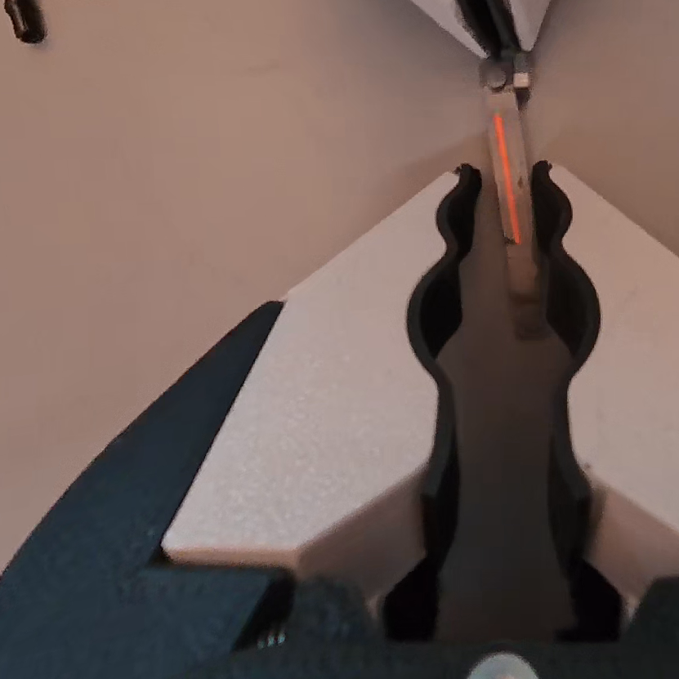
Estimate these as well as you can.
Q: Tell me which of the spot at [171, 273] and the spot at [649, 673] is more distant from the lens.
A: The spot at [171, 273].
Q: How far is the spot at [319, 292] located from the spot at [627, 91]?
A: 94 millimeters.
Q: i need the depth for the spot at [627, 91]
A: 137 millimeters.
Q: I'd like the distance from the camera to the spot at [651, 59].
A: 135 millimeters.
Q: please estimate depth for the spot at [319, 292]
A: 100 millimeters.
